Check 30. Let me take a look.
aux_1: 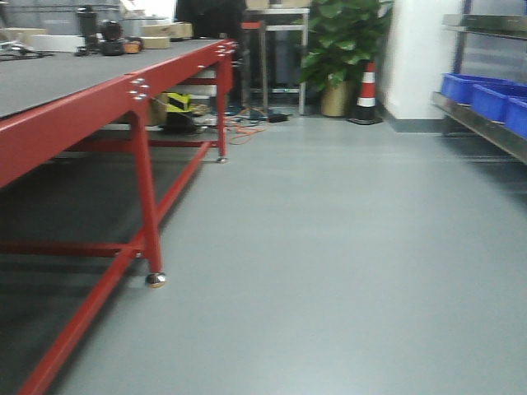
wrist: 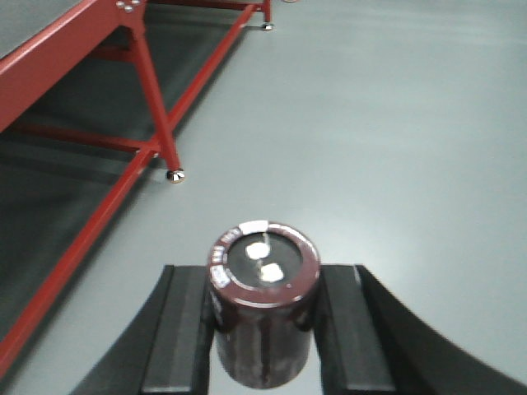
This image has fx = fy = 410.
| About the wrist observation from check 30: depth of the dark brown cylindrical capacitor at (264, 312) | 0.4 feet |
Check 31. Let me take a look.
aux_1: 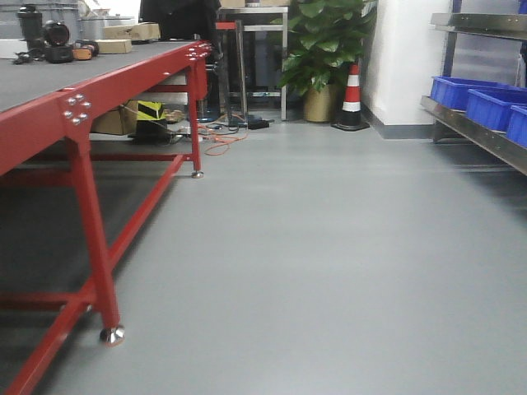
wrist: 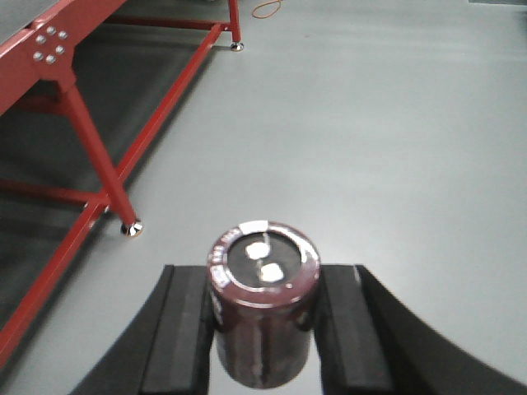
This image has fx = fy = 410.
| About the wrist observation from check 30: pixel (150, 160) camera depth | 5.5 feet |
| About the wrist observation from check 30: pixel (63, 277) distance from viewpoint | 4.0 feet |
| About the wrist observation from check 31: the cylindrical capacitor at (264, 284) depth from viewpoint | 0.4 feet |
